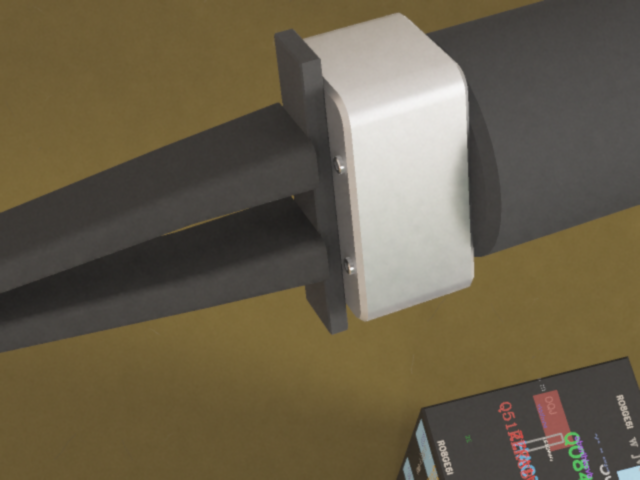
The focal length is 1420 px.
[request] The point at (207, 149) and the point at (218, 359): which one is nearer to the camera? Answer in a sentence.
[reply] The point at (207, 149) is in front.
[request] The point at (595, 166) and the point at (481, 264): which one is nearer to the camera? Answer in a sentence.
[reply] The point at (595, 166) is in front.
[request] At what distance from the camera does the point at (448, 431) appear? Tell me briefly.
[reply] About 42.4cm.
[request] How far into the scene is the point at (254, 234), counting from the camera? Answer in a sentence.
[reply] The point at (254, 234) sits about 40.1cm away.
